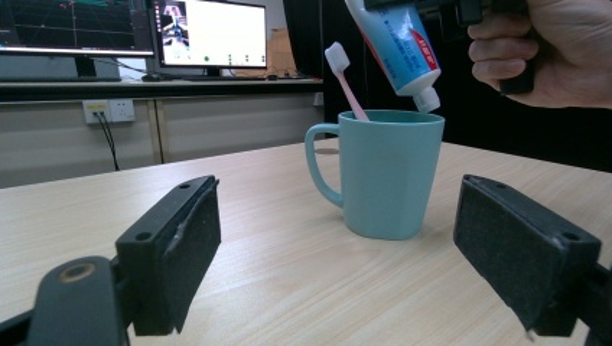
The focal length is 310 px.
Prompt: Edge to edge, how wide is the teal mug located at column 390, row 144?
1) 7.7 inches 2) 1.3 inches 3) 2.3 inches 4) 4.3 inches
Response: 4

Prompt: Which is closest to the camera between the toothbrush located at column 337, row 56 and the white cap located at column 426, row 98?
1) the toothbrush 2) the white cap
Response: 2

Prompt: How far away does the teal mug located at column 390, row 144 sit from the point where this was shot?
1) 9.1 inches 2) 16.6 inches
Response: 1

